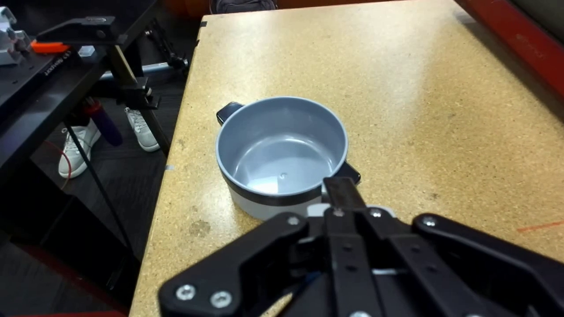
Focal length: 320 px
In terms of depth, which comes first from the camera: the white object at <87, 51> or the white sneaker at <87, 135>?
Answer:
The white object is in front.
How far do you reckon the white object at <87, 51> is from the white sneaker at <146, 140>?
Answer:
Somewhere around 0.999m.
